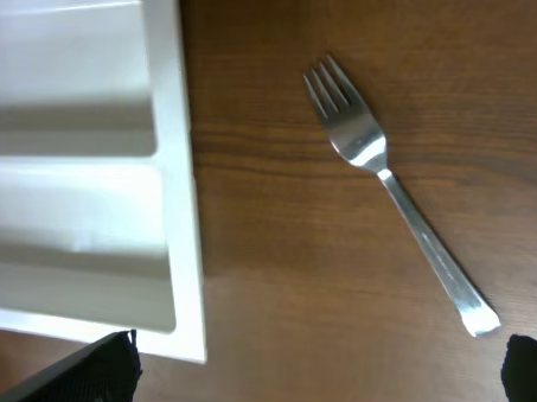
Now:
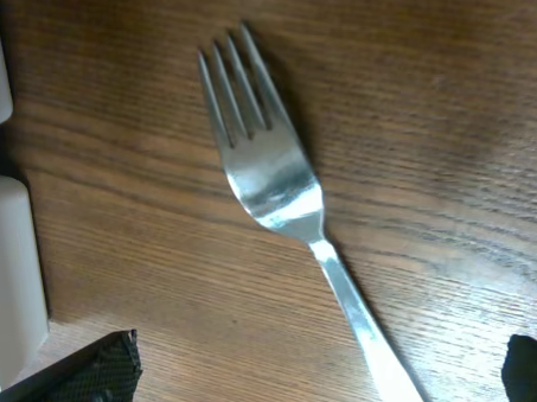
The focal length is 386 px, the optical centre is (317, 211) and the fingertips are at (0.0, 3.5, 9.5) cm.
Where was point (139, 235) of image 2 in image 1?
[266, 198]
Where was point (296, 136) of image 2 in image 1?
[365, 109]
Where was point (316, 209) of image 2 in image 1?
[382, 152]
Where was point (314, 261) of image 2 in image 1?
[384, 191]
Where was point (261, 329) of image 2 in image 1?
[351, 252]
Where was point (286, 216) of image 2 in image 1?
[365, 157]
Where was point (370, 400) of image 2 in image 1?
[437, 295]
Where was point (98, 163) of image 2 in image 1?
[240, 152]
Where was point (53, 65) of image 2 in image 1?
[216, 97]
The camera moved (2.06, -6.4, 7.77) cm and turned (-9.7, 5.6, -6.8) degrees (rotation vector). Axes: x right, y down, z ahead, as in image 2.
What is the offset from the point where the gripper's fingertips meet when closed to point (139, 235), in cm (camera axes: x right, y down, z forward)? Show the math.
Match in image 1: (266, 198)
Lens distortion: small
Corrected for the turn = (266, 198) rotated by (9.7, -5.6, 6.8) degrees = (231, 122)
Disparity in y = 122 - 235 = -113 px
Pixels from centre = 122 - 211 = -89 px
Depth = (focal length × move down - pixels from centre × move ahead) / disparity = (386 × (-6.4) - (-89) × 7.77) / (-113) = (-2470.4 - (-691.53)) / (-113) = -1778.87 / (-113) = 15.7 cm
Right of the camera = (x - centre x) × depth / focal length = (139 - 317) × 15.7 / 386 = -7.2 cm
Down from the camera = (y - centre y) × depth / focal length = (235 - 211) × 15.7 / 386 = 1.0 cm
Offset = (right, down, depth) - fingertips = (-7.2, 1.0, 15.7) - (0.0, 3.5, 9.5) = (-7.2, -2.5, 6.2) cm
Between the fingers? no
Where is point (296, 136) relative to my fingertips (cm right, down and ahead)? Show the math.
Match in image 1: (365, 109)
Lens distortion: small
Corrected for the turn = (365, 109) rotated by (9.7, -5.6, 6.8) degrees = (345, 41)
Disparity in y = 41 - 136 = -95 px
Pixels from centre = 41 - 211 = -170 px
Depth = (focal length × move down - pixels from centre × move ahead) / disparity = (386 × (-6.4) - (-170) × 7.77) / (-95) = (-2470.4 - (-1320.9)) / (-95) = -1149.5 / (-95) = 12.1 cm
Right of the camera = (x - centre x) × depth / focal length = (296 - 317) × 12.1 / 386 = -0.7 cm
Down from the camera = (y - centre y) × depth / focal length = (136 - 211) × 12.1 / 386 = -2.4 cm
Offset = (right, down, depth) - fingertips = (-0.7, -2.4, 12.1) - (0.0, 3.5, 9.5) = (-0.7, -5.9, 2.6) cm
Between the fingers? no
